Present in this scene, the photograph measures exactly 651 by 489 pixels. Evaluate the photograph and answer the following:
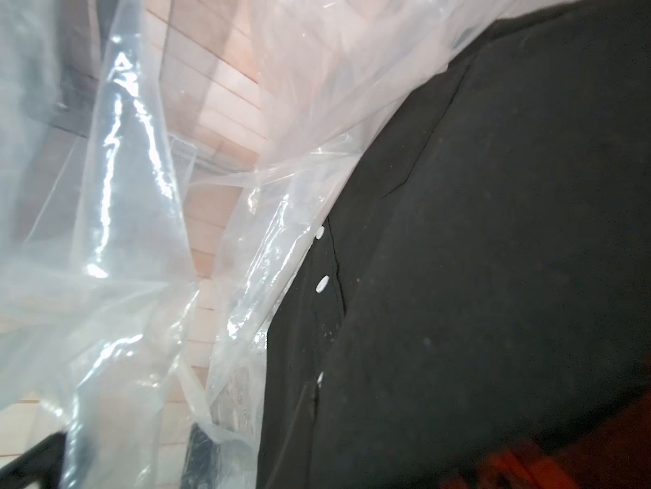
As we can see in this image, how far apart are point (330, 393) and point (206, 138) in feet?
2.167

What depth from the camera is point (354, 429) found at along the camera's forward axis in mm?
70

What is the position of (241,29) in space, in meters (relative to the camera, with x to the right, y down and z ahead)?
(-0.131, -0.314, 0.427)

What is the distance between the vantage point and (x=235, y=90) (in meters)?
0.517

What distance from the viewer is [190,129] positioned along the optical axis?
1.983 ft

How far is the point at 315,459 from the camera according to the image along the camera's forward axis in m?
0.065

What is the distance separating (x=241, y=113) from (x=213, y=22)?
163 mm

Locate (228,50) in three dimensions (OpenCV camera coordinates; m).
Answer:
(-0.161, -0.300, 0.453)

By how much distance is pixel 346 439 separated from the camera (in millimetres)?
70

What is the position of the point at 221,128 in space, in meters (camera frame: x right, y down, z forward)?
(-0.225, -0.235, 0.599)

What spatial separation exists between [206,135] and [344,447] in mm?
673

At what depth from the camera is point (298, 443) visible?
6.9 centimetres

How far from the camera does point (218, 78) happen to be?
497 mm

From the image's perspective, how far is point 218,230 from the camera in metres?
0.690

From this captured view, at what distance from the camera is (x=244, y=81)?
502 millimetres
